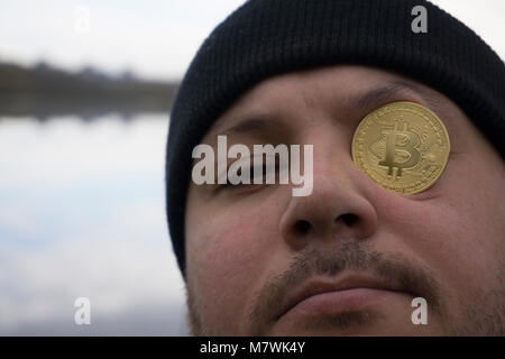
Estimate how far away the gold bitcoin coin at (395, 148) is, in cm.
38.0
